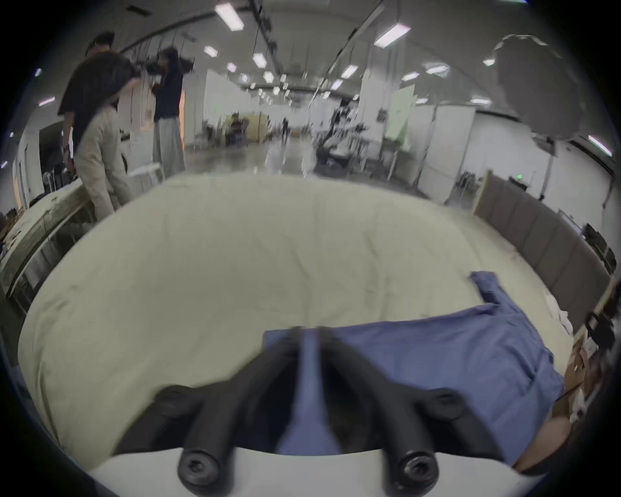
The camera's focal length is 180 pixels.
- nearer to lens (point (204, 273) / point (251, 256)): point (204, 273)
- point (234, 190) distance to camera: 58cm
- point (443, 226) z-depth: 59cm
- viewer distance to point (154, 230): 34cm
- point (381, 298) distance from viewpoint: 27cm
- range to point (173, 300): 21cm
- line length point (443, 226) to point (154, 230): 93cm
